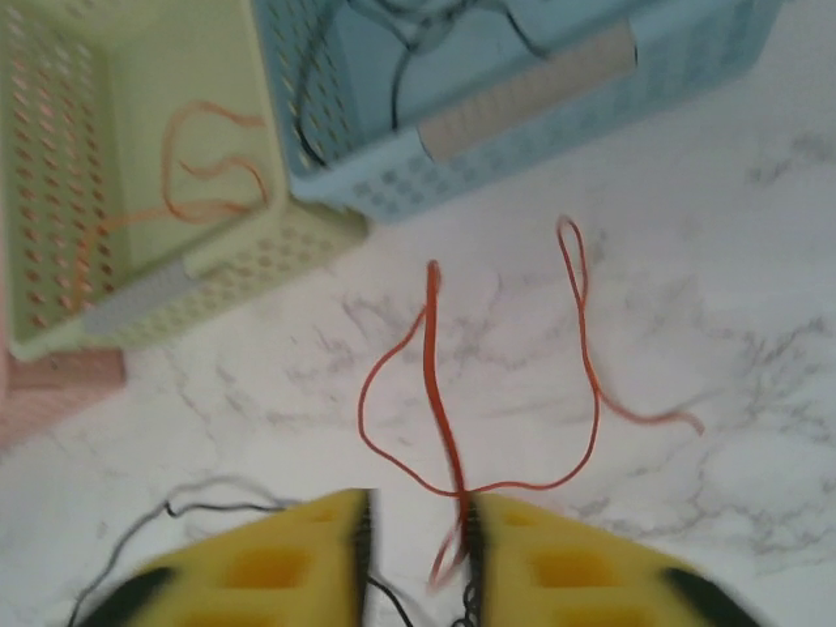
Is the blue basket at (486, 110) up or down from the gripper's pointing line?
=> Up
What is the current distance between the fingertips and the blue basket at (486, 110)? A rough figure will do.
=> Approx. 15 cm
